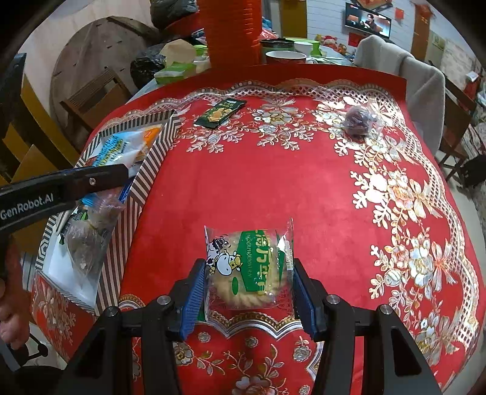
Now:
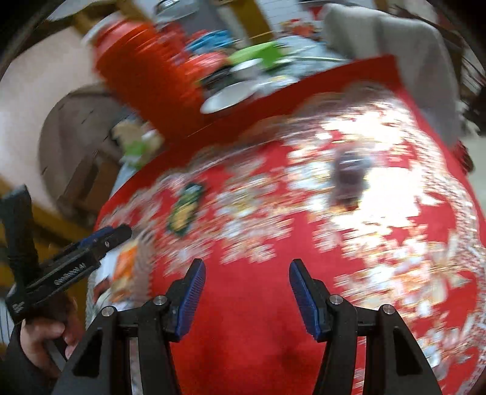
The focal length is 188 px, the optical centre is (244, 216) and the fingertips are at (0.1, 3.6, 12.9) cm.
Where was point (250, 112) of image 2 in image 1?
[296, 70]
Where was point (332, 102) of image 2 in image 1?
[353, 89]
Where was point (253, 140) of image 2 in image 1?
[290, 89]
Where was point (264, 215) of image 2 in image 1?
[293, 127]
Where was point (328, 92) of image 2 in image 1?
[352, 82]
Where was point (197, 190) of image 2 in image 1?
[236, 103]
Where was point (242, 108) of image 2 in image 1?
[293, 64]
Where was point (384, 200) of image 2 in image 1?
[381, 145]
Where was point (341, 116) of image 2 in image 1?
[357, 99]
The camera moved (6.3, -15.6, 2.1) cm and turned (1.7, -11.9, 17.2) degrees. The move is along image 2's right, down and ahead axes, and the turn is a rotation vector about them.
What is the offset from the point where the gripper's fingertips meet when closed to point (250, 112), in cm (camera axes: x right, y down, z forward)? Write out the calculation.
Same point in image 1: (296, 70)
Lens distortion: too large to triangulate
Estimated depth ≈ 24.0 cm
Right of the camera ≈ 0.8 cm
Down from the camera ≈ -14.9 cm
From the fingertips = (right, down, depth) - fingertips = (0.8, -14.9, 24.0) - (0.1, 3.6, 12.9) = (0.7, -18.5, 11.1) cm
Between the fingers? no
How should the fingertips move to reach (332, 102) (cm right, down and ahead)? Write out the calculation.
Same point in image 1: (353, 89)
Lens distortion: too large to triangulate
Estimated depth ≈ 22.4 cm
Right of the camera ≈ 13.3 cm
Down from the camera ≈ -17.3 cm
From the fingertips = (right, down, depth) - fingertips = (13.3, -17.3, 22.4) - (0.1, 3.6, 12.9) = (13.2, -20.9, 9.5) cm
Between the fingers? no
